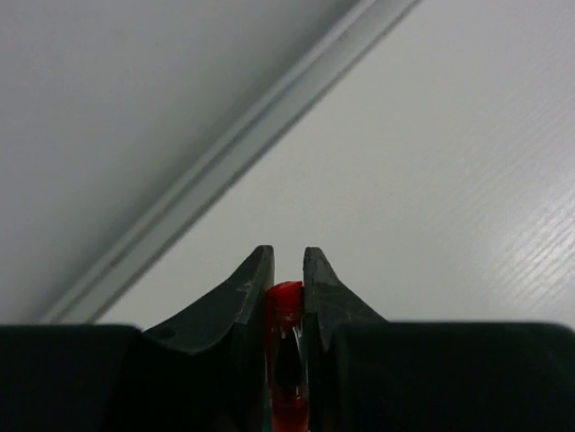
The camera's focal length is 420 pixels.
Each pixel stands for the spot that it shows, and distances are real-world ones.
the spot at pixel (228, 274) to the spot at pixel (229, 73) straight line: 177 millimetres.
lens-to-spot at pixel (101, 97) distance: 312 millimetres.
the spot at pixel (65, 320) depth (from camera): 418 millimetres.
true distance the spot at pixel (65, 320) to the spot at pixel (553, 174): 446 millimetres.
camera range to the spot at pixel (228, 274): 345 millimetres.
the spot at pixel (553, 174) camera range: 272 millimetres.
